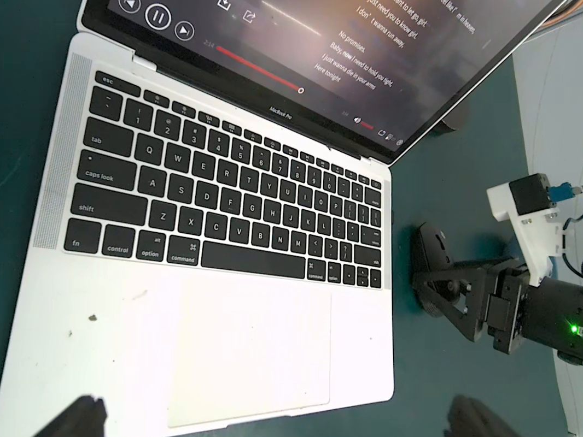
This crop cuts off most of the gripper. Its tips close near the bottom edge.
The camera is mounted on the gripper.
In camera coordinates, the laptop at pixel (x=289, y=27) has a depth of 24.4 centimeters.
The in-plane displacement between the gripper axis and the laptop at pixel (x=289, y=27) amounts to 0.8 centimeters right and 8.1 centimeters up.
